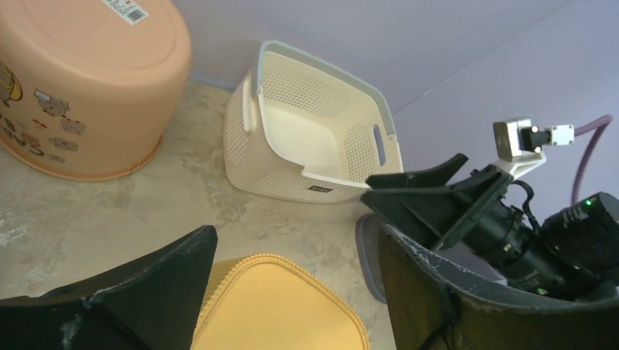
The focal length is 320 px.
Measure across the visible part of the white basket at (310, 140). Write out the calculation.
Actual size ≈ 33.2 cm
Edge pixels: (287, 199), (344, 72)
Apparent size = √((344 − 287)² + (199 − 72)²) = 139 px
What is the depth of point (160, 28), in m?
0.40
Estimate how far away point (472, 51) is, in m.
0.82
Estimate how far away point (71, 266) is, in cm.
45.1
